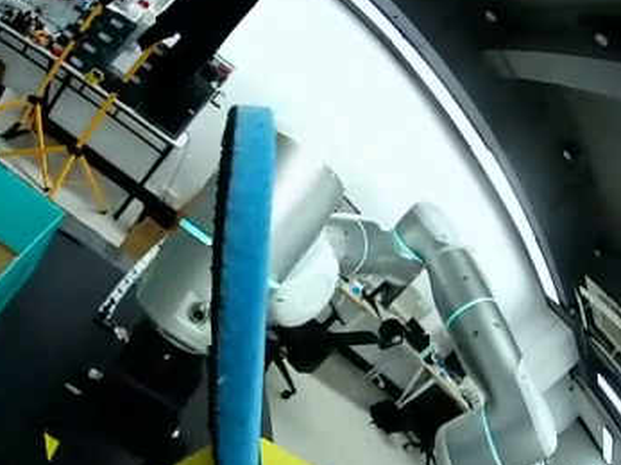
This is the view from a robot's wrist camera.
quick check: the point at (296,417) or the point at (144,201) closer to cam?

the point at (296,417)

Estimate how far the point at (321,460) lies from the point at (296,417) in the physical scene. I need it in m.

roughly 0.36 m

The point at (281,254) or the point at (416,351), farther from camera?

the point at (416,351)

Give me the depth of the point at (460,367). I need it in m.

roughly 4.28 m

How far off is the point at (373,106) from whoever took this picture? I need it in m.

roughly 3.15 m

